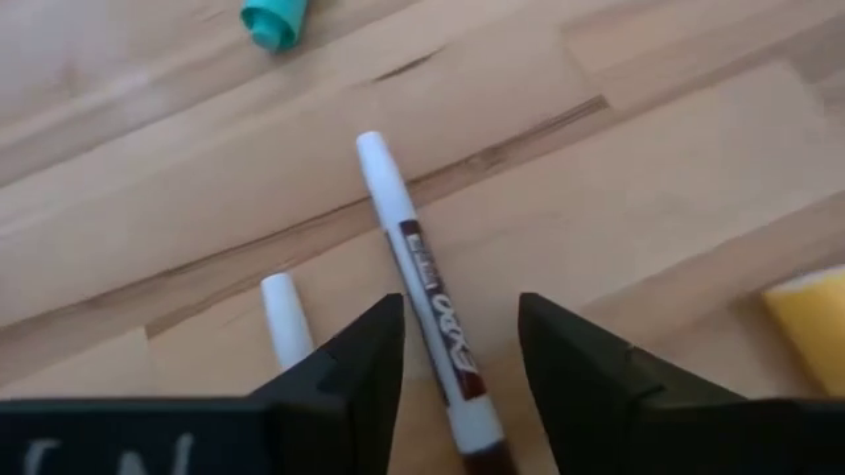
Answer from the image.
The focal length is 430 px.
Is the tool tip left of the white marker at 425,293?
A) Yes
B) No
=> B)
